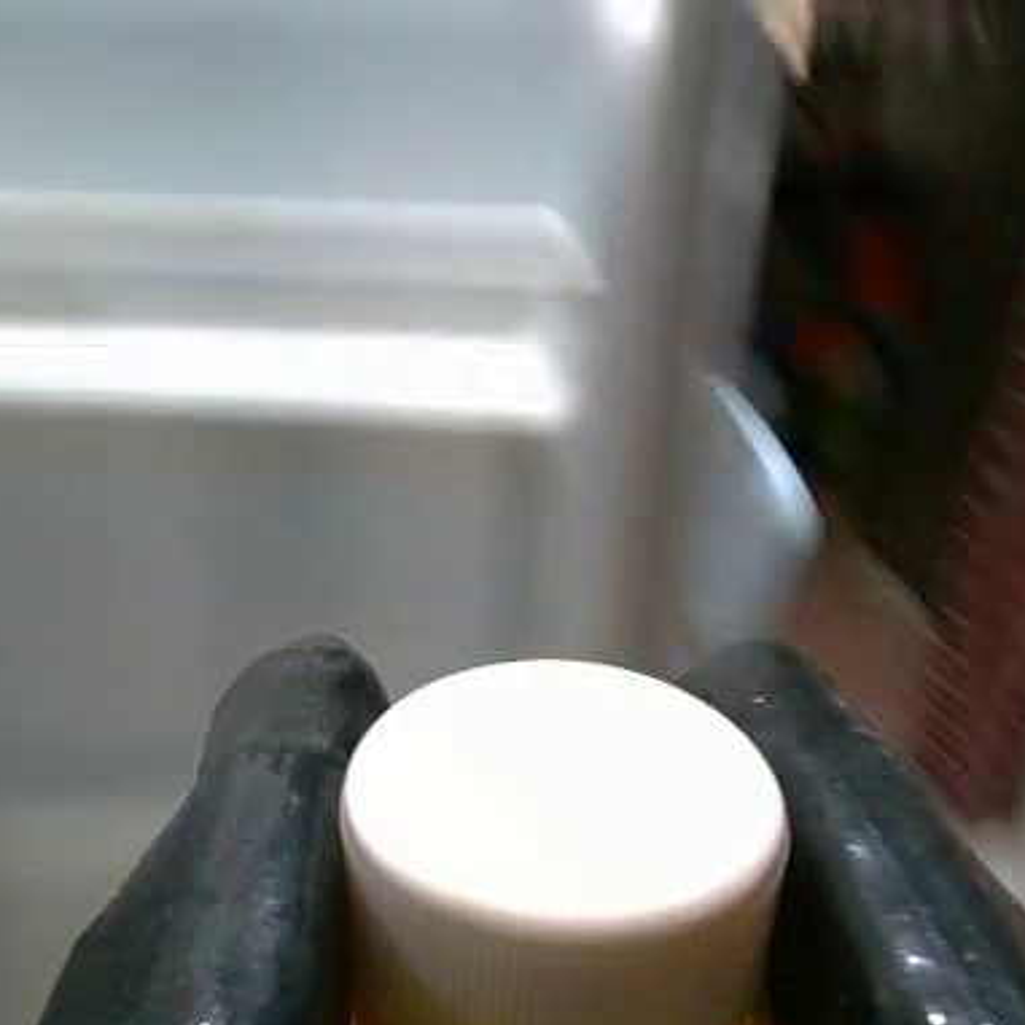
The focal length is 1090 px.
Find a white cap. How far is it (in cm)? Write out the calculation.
Position in the image: (568, 832)
Edges: (350, 875), (766, 927)
Span in the image = sqrt((766 - 350)^2 + (927 - 875)^2) = 419 px
Actual span: about 2.5 cm
Distance = focal length * actual span / span in the image = 1090 * 2.5 / 419 = 6.5 cm
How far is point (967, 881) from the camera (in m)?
0.063
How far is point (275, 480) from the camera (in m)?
0.395
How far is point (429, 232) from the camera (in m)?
0.345
